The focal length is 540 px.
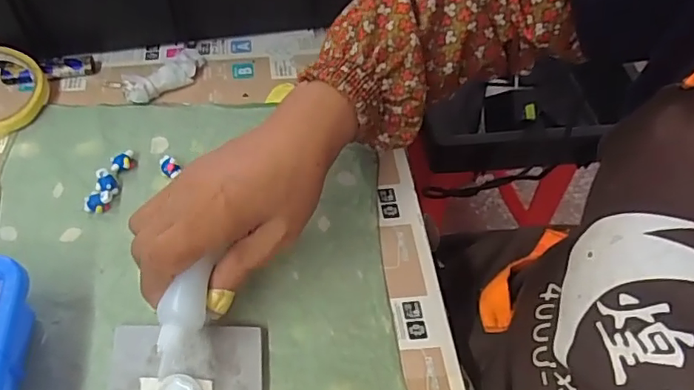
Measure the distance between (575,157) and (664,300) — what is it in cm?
55.2

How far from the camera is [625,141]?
29.6cm

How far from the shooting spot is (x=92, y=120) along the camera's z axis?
44.1 cm

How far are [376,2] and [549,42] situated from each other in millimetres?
115

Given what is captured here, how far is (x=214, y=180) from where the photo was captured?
308mm

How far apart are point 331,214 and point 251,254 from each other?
0.359 ft

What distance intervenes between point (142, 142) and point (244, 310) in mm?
173

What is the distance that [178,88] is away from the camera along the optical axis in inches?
18.26

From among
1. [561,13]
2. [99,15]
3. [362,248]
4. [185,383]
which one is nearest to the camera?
[185,383]

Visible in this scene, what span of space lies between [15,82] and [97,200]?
0.158 meters

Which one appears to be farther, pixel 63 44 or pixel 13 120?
pixel 63 44

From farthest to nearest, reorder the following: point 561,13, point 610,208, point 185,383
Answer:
1. point 561,13
2. point 185,383
3. point 610,208

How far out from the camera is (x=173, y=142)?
0.437m

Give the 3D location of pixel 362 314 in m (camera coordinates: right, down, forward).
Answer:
(0.009, 0.084, 0.376)

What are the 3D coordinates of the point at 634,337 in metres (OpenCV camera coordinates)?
(0.126, 0.064, 0.255)

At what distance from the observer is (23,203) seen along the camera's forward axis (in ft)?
1.277

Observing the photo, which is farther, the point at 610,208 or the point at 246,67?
the point at 246,67

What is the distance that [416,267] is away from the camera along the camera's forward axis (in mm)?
404

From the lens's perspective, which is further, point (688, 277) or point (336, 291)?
point (336, 291)

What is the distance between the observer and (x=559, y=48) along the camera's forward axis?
1.236ft

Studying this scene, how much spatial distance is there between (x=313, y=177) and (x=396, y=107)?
0.251 feet

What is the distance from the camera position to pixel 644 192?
26.7cm

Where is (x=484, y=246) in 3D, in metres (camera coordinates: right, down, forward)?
(0.124, 0.048, 0.517)
